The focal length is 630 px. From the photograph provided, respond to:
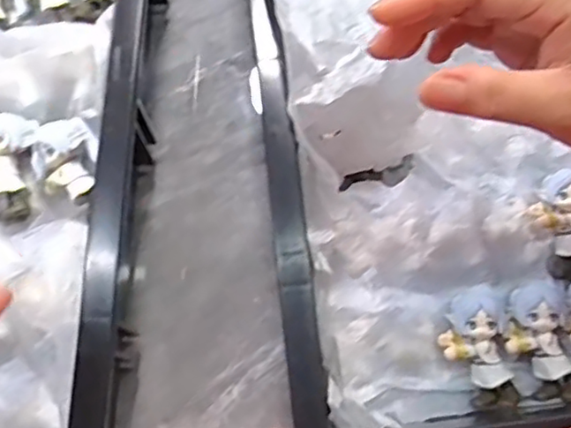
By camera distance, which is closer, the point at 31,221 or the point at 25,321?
the point at 25,321

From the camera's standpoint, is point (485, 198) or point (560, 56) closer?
point (560, 56)

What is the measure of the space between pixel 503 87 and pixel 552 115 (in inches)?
0.89

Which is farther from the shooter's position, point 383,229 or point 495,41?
point 383,229

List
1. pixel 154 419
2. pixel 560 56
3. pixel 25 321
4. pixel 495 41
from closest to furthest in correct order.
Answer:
1. pixel 560 56
2. pixel 495 41
3. pixel 25 321
4. pixel 154 419

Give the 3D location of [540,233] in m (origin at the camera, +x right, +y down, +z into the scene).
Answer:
(0.156, 0.012, 0.384)

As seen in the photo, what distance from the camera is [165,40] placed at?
458 mm

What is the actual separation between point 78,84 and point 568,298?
1.043ft

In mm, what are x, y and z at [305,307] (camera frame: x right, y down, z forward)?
(10, 46, 313)

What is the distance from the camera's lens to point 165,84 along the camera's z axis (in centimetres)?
44.7

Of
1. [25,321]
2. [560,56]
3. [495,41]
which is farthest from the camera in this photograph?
[25,321]

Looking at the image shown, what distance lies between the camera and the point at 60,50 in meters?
0.375

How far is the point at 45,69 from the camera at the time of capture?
1.261 feet

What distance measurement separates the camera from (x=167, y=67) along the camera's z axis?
451 mm

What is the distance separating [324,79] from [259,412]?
19.8cm

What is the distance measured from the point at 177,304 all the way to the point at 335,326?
0.342 feet

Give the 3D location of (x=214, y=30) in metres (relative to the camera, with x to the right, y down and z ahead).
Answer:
(-0.052, -0.135, 0.463)

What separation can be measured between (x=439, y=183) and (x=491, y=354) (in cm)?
10.5

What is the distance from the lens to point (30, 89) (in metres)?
0.388

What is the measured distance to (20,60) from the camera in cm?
38.8

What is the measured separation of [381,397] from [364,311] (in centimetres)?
4.9

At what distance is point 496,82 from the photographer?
0.827ft

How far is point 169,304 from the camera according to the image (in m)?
0.402
